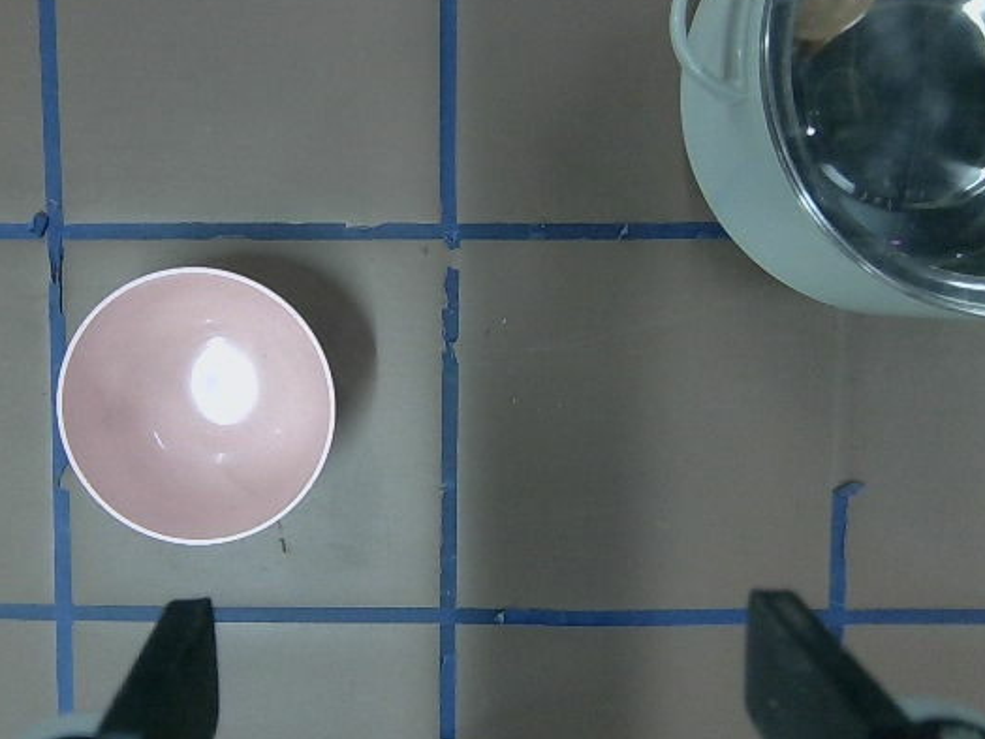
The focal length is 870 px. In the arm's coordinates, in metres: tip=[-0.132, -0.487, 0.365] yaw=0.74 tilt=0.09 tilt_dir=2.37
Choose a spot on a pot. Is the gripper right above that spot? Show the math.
Pot: pixel (839, 49)
Where the gripper would land: (436, 386)
Offset right in the image ≈ 0.219 m
Offset up in the image ≈ 0.183 m
Image right, in the arm's axes = (cos(yaw), sin(yaw)) = (cos(0.74), sin(0.74)) = (0.738, 0.674)
Image up, in the arm's axes = (-sin(yaw), cos(yaw)) = (-0.674, 0.738)
Move = offset right · image right + offset up · image up = 0.219 · (0.738, 0.674) + 0.183 · (-0.674, 0.738) = (0.038, 0.283) m
New position = tip + move = (-0.132, -0.487) + (0.038, 0.283) = (-0.094, -0.204) m
Length of the move = √(0.038² + 0.283²) = 0.286 m
Lined up (within 0.02 m)? 0.286 ≥ 0.02, so no
